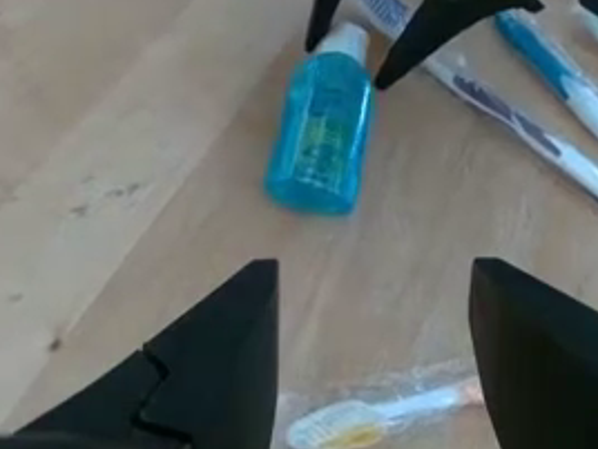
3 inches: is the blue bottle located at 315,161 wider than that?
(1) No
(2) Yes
1

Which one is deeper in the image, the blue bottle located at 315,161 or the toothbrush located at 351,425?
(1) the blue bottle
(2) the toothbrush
1

